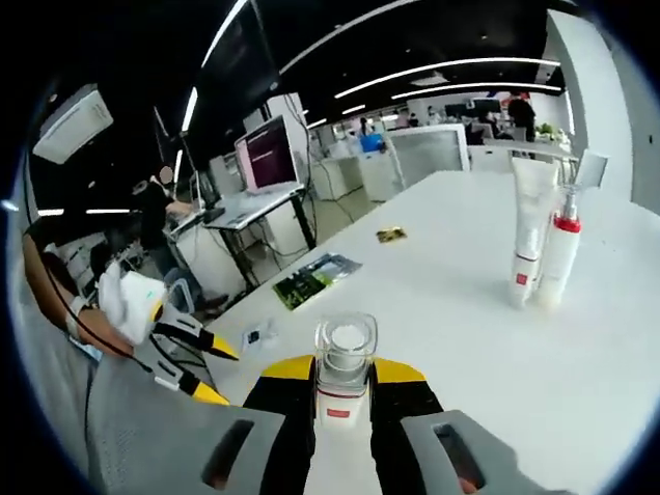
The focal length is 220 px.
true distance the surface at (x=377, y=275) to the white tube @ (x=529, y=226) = 258 mm
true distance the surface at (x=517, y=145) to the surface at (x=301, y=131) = 3911 mm
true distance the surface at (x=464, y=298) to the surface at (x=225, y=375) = 363 mm
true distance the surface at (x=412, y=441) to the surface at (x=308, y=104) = 5713 mm
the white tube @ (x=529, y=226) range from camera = 165 mm
